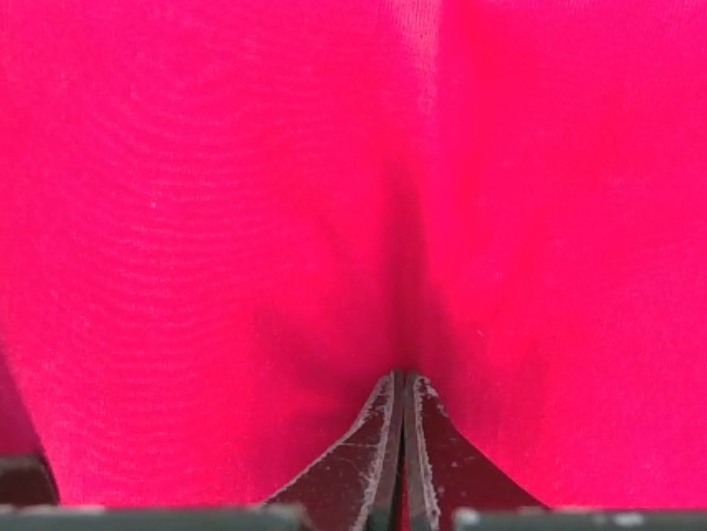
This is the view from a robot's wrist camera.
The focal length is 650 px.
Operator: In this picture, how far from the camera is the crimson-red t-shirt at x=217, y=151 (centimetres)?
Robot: around 13.1 cm
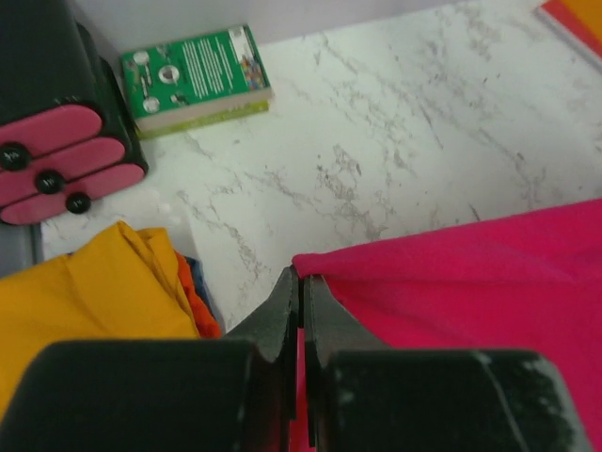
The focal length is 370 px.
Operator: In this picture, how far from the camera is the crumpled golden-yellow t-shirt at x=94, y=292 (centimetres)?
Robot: around 39.5 cm
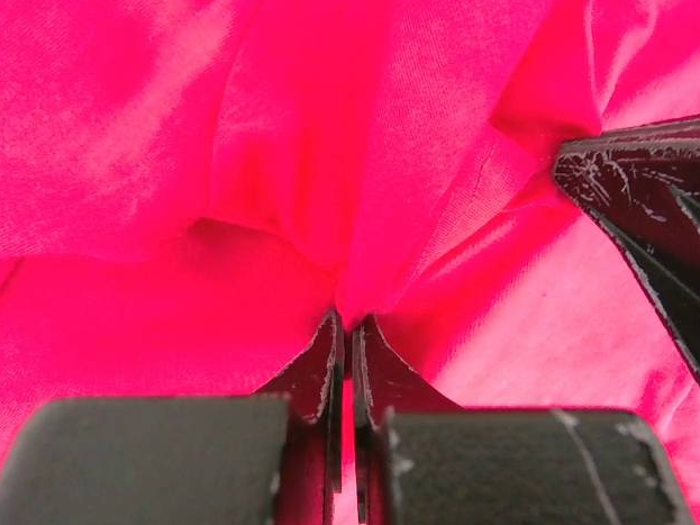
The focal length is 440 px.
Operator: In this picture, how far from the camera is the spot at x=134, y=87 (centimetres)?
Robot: around 11.3 cm
